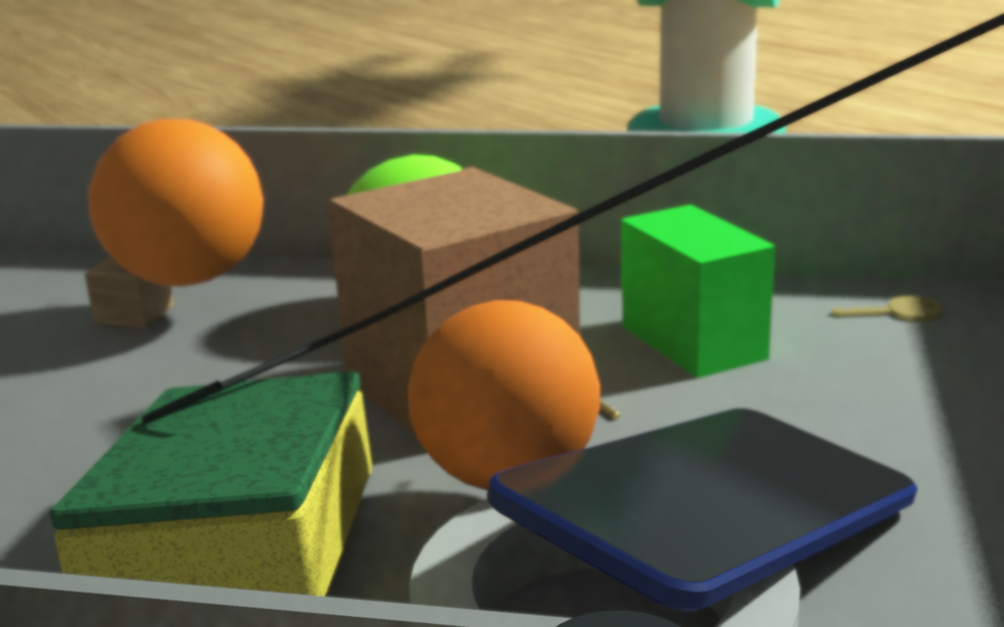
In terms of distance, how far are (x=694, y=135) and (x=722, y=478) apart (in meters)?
0.265

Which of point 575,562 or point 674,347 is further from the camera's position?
point 674,347

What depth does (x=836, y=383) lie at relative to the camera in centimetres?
51.8

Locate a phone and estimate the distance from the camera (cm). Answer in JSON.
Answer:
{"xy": [701, 503], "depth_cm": 36.6}

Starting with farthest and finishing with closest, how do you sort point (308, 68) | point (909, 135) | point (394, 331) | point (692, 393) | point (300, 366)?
point (308, 68) > point (909, 135) > point (300, 366) > point (692, 393) > point (394, 331)

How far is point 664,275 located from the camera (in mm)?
535

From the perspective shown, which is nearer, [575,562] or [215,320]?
[575,562]

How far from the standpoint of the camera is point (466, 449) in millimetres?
398

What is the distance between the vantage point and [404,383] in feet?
1.600

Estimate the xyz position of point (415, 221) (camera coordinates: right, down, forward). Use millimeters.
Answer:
(-33, -35, 475)

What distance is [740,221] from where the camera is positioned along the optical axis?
0.626 m

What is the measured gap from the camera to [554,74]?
3.570 feet

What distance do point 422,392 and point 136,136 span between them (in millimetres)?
234

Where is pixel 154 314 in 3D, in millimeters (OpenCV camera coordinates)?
(-170, 1, 607)

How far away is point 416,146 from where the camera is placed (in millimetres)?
644

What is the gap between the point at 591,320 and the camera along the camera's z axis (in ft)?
1.932

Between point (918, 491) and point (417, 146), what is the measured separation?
318 mm

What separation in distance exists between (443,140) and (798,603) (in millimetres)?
359
